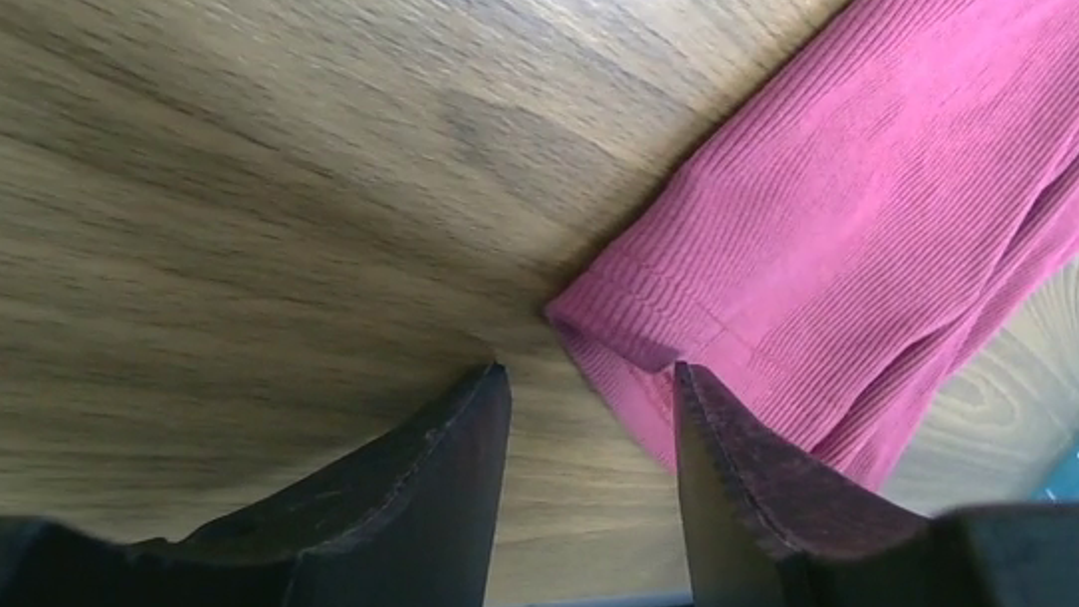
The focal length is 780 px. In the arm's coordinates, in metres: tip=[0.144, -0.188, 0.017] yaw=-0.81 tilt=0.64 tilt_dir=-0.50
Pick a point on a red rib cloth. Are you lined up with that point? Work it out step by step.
Red rib cloth: at (1054, 46)
Spot straight below the gripper: (561, 351)
Gap right in the image ≈ 0.136 m
Gap up in the image ≈ 0.033 m
Image right, in the arm's axes = (cos(yaw), sin(yaw)) = (cos(-0.81), sin(-0.81)) = (0.689, -0.724)
Image up, in the arm's axes = (-sin(yaw), cos(yaw)) = (0.724, 0.689)
Move = gap right × image right + gap up × image up = 0.136 × (0.689, -0.724) + 0.033 × (0.724, 0.689) = (0.118, -0.076) m
Target = tip + move = (0.144, -0.188) + (0.118, -0.076) = (0.262, -0.264) m
Distance to move = √(0.118² + (-0.076)²) = 0.140 m
Lined up (within 0.02 m)? 0.140 ≥ 0.02, so no
